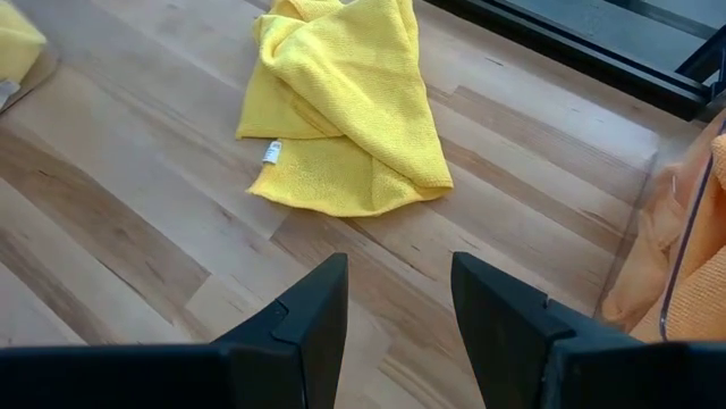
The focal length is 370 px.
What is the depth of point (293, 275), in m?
0.272
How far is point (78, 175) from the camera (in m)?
0.309
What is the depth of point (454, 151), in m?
0.304
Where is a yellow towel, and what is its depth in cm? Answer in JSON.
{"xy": [336, 96], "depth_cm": 28.5}
